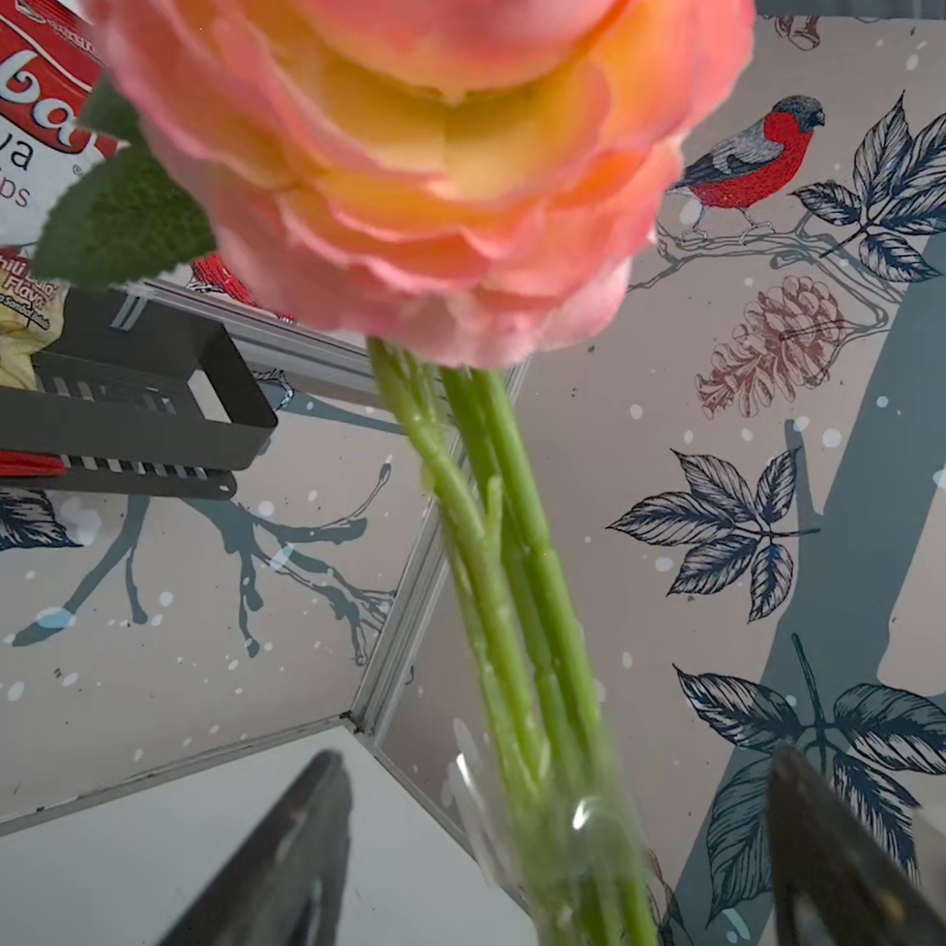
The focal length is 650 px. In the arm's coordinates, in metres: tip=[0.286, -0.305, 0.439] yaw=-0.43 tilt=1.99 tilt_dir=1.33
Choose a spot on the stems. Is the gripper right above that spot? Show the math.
Stems: at (522, 639)
Spot straight below the gripper: (540, 805)
Offset right in the image ≈ -0.010 m
Offset up in the image ≈ 0.007 m
Image right, in the arm's axes = (cos(yaw), sin(yaw)) = (cos(-0.43), sin(-0.43)) = (0.909, -0.417)
Image up, in the arm's axes = (-sin(yaw), cos(yaw)) = (0.417, 0.909)
Move = offset right * image right + offset up * image up = -0.010 * (0.909, -0.417) + 0.007 * (0.417, 0.909) = (-0.006, 0.011) m
New position = tip + move = (0.286, -0.305) + (-0.006, 0.011) = (0.280, -0.294) m
Distance to move = sqrt((-0.006)^2 + 0.011^2) = 0.013 m
Lined up (within 0.02 m)? 0.013 < 0.02, so yes
